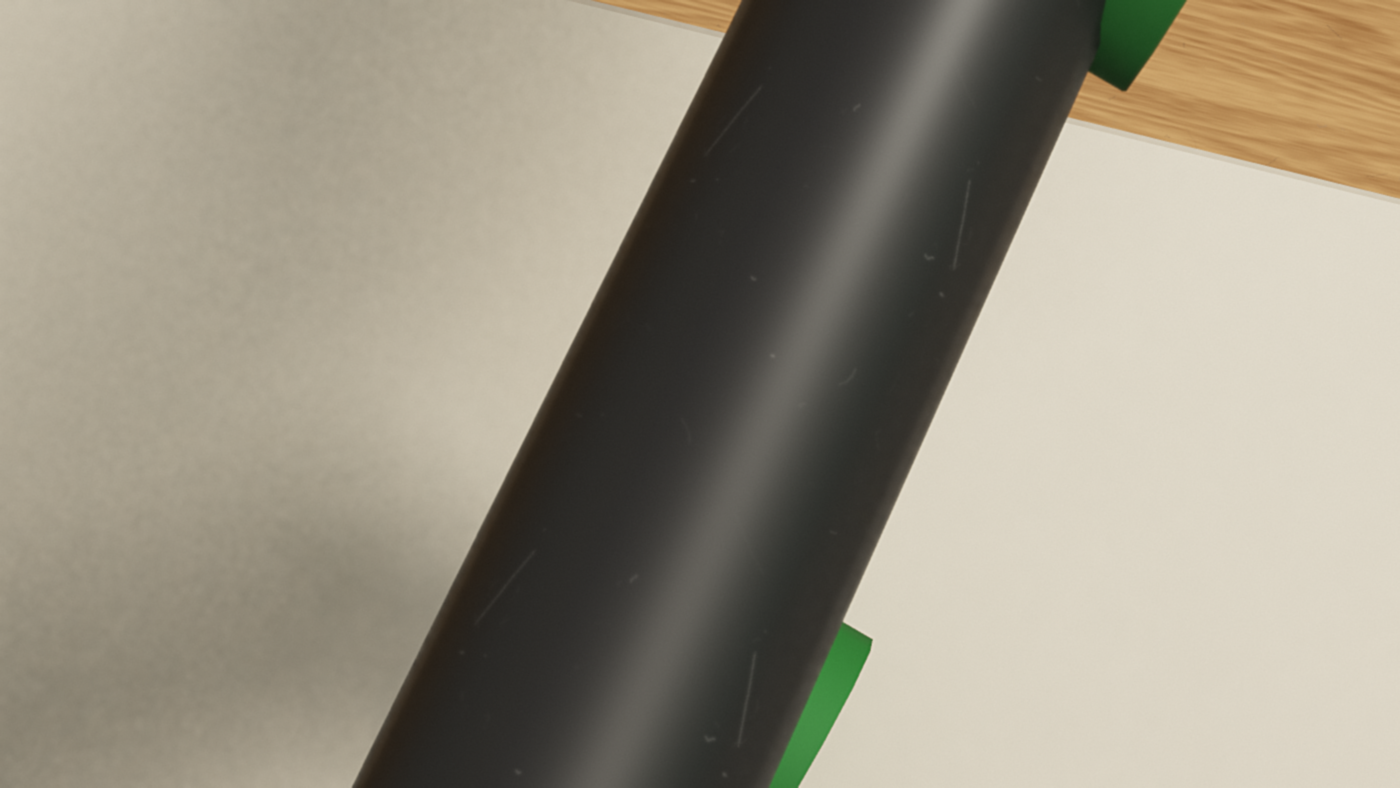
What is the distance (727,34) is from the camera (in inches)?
15.67

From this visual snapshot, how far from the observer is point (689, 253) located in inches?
14.60

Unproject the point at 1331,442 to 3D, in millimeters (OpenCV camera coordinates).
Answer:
(163, 13, 796)

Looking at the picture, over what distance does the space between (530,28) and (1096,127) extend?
0.150 metres

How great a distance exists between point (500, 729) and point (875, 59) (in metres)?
0.095

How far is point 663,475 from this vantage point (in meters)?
0.358

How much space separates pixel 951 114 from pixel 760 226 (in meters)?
0.029

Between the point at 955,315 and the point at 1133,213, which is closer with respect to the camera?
the point at 955,315

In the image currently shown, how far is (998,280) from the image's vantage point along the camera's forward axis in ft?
2.619

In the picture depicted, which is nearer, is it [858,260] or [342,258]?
[858,260]

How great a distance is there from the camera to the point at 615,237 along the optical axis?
0.797 metres

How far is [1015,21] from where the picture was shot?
384mm

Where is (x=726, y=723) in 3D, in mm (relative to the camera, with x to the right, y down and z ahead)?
(3, 38, 354)

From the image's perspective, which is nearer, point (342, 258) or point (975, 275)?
point (975, 275)

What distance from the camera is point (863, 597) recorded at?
78.9cm

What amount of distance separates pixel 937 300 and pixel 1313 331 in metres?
0.442

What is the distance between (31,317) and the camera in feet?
2.593

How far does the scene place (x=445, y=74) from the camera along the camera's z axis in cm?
80.0

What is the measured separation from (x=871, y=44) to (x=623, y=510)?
67 millimetres

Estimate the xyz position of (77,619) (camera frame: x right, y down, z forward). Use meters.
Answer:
(-0.158, 0.057, 0.783)

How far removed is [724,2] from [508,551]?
122.6 centimetres
